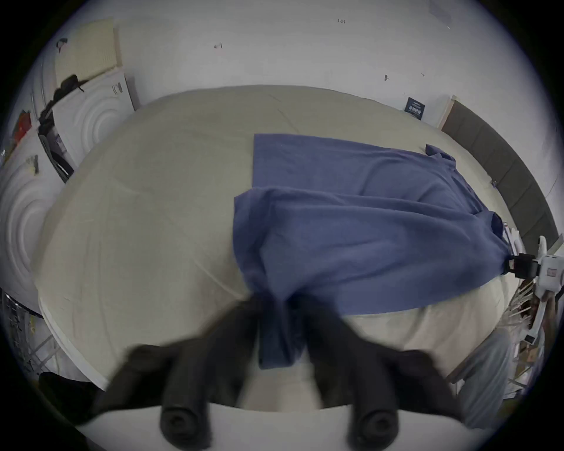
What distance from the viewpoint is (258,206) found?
169 mm

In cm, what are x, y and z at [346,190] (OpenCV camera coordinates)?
(8.2, -4.6, 20.2)

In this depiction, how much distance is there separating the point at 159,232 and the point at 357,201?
0.240m

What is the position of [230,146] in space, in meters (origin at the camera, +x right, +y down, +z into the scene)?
(-0.089, -0.138, 0.258)

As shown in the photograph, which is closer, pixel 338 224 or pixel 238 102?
pixel 338 224

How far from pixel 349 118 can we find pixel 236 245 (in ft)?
1.559

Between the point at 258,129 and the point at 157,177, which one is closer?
the point at 157,177

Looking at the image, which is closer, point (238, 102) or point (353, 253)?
point (353, 253)

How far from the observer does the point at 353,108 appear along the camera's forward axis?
0.477 m

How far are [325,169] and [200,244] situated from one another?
0.189 meters

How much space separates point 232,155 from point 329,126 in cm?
24.0

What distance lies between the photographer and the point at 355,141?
0.302 m

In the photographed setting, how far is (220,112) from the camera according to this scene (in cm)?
36.4

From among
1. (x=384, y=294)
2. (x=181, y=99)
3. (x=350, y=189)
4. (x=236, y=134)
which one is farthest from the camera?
(x=181, y=99)

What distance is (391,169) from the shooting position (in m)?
0.237

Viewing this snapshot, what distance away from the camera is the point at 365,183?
0.213m

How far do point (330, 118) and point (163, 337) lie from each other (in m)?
0.530

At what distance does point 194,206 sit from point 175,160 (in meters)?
0.131

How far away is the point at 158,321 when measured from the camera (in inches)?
4.50

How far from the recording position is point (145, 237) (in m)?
0.160

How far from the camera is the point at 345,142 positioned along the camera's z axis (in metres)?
0.275

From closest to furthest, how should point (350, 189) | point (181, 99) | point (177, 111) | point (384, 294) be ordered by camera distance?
point (384, 294), point (350, 189), point (177, 111), point (181, 99)

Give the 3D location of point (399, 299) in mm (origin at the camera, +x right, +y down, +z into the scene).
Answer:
(124, 77, 137)
